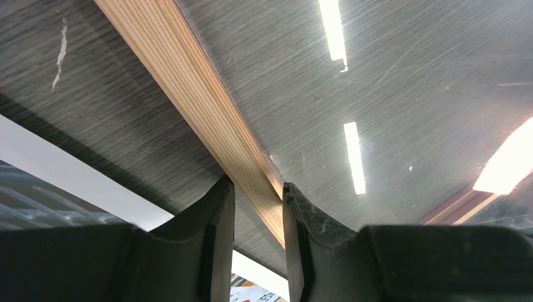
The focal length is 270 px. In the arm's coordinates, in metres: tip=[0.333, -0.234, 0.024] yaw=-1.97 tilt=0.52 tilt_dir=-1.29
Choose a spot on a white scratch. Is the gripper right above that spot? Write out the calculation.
White scratch: at (63, 31)
Spot straight below the gripper: (260, 185)
Offset right in the image ~ -0.069 m
Offset up in the image ~ 0.081 m
Image right, in the arm's axes = (cos(yaw), sin(yaw)) = (cos(-1.97), sin(-1.97)) = (-0.389, -0.921)
Image up, in the arm's axes = (-sin(yaw), cos(yaw)) = (0.921, -0.389)
Move = offset right * image right + offset up * image up = -0.069 * (-0.389, -0.921) + 0.081 * (0.921, -0.389) = (0.101, 0.032) m
Goal = tip + move = (0.333, -0.234) + (0.101, 0.032) = (0.434, -0.202) m
Distance to move = sqrt(0.101**2 + 0.032**2) = 0.106 m
Lined up (within 0.02 m)? 0.106 >= 0.02, so no
